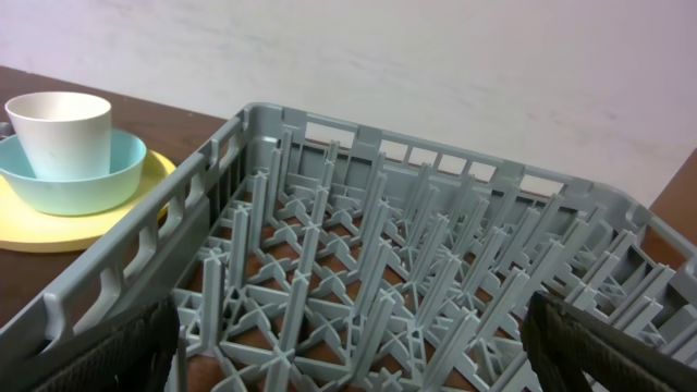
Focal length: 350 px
left or right to line up w/ the cup at (60,131)?
left
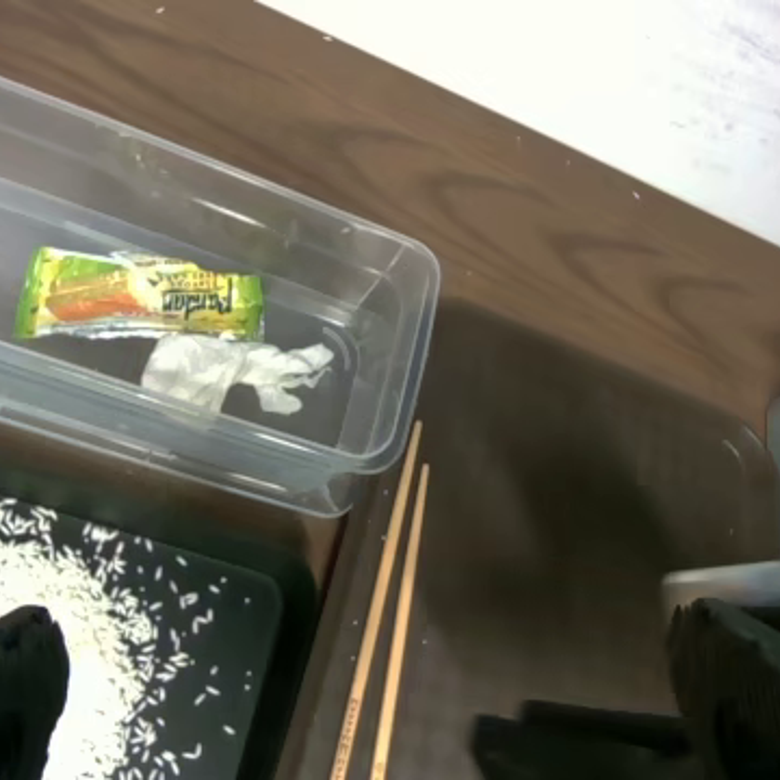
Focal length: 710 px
left or right to line up w/ the snack wrapper at (144,302)?
left
